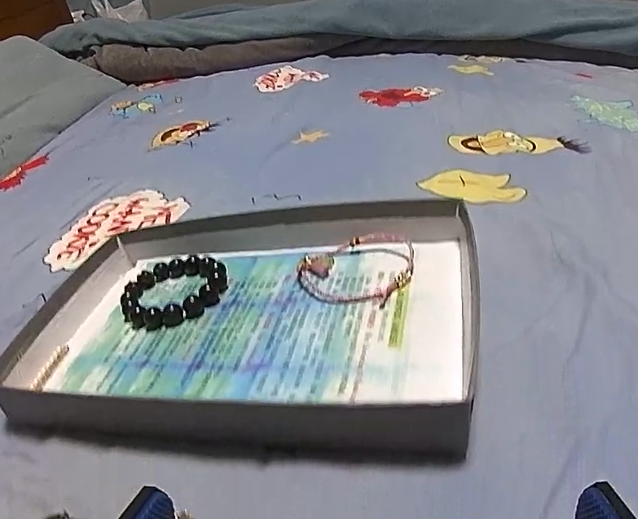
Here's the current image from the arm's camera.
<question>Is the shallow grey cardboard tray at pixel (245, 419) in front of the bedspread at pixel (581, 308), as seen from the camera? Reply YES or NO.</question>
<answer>YES</answer>
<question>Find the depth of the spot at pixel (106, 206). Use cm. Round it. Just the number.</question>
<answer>55</answer>
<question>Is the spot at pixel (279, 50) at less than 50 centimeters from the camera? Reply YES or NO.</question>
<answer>NO</answer>
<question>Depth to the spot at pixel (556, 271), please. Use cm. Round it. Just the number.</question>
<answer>31</answer>
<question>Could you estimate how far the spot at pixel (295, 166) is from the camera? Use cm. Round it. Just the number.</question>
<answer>55</answer>
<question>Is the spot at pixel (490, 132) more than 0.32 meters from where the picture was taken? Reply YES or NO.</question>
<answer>YES</answer>
